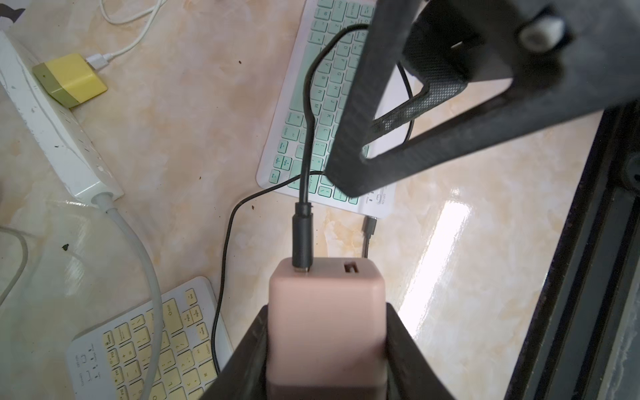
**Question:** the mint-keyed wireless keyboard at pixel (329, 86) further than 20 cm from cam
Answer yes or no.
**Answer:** Yes.

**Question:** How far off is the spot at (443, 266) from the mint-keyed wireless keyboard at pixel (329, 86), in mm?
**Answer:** 223 mm.

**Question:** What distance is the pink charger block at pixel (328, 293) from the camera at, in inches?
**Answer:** 2.8 in.

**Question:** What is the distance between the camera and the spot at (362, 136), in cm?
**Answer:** 7.4 cm.

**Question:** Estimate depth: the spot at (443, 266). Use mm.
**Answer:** 229 mm.

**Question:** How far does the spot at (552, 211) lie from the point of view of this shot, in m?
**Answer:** 0.236 m.

